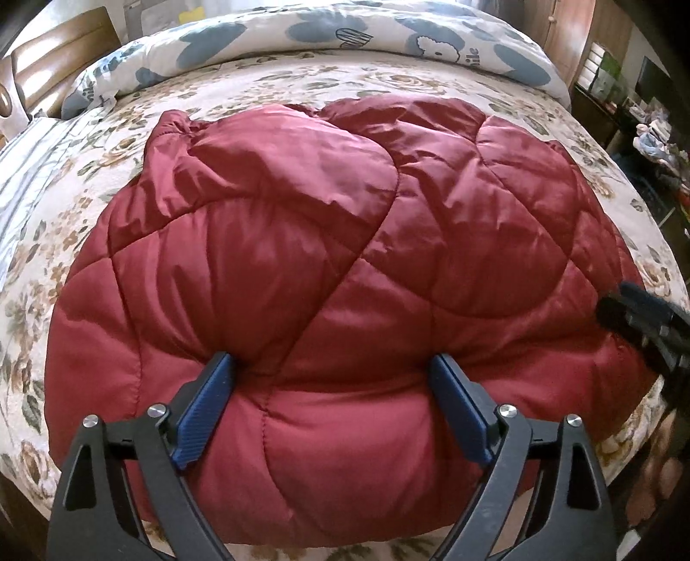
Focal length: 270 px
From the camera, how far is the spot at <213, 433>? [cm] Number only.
8.7

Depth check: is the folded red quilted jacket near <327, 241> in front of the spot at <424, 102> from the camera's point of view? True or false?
true

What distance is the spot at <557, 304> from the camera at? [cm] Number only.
9.5

